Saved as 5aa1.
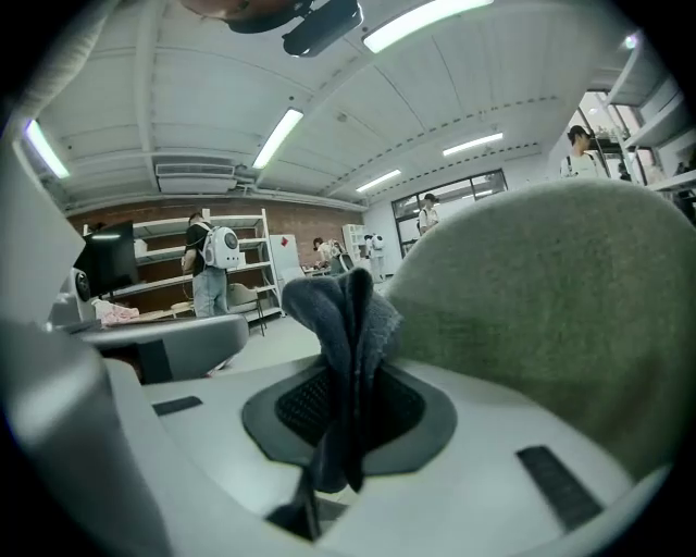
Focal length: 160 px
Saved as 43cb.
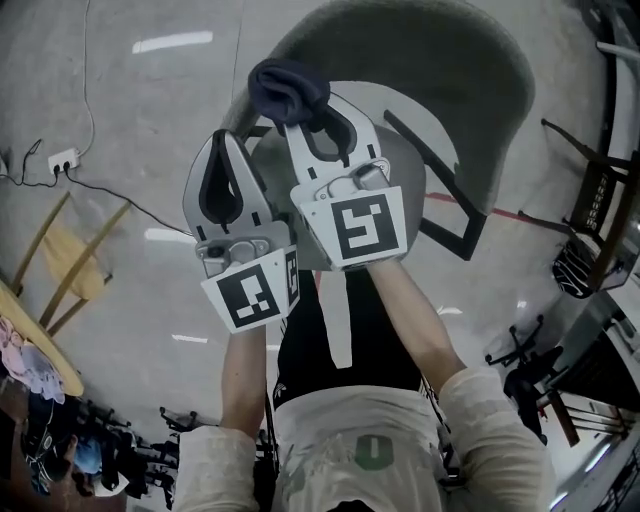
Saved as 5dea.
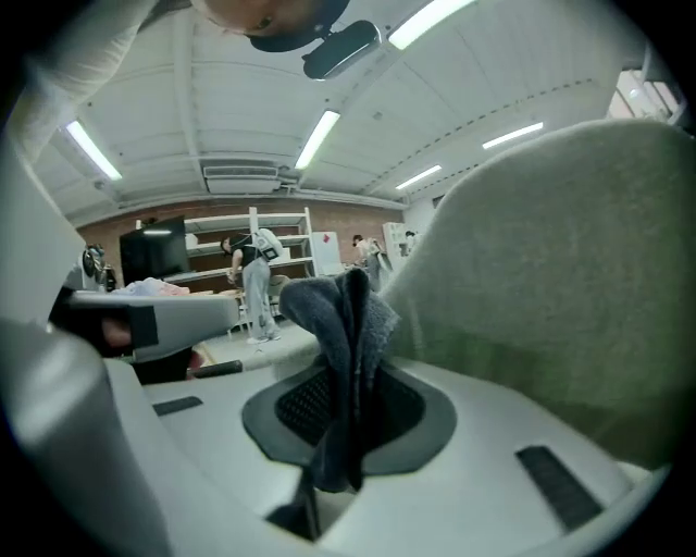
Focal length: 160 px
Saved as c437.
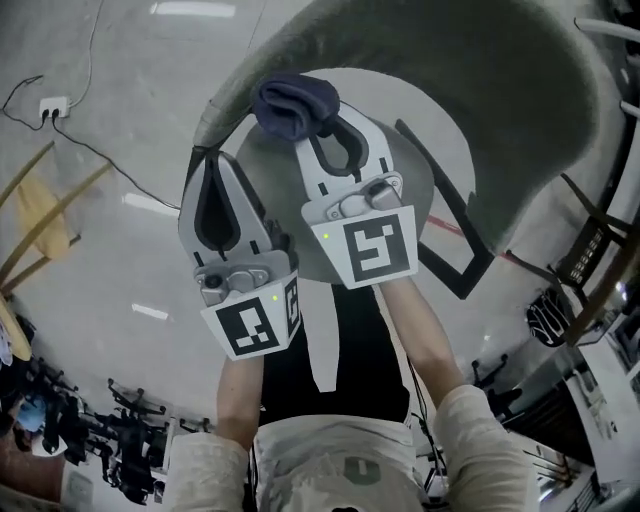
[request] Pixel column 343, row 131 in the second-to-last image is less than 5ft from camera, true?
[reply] no
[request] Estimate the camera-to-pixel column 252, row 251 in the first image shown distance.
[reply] 9.9ft
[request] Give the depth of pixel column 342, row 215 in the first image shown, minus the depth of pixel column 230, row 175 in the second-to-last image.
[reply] 9.5ft
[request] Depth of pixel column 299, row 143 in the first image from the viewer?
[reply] 7.3ft
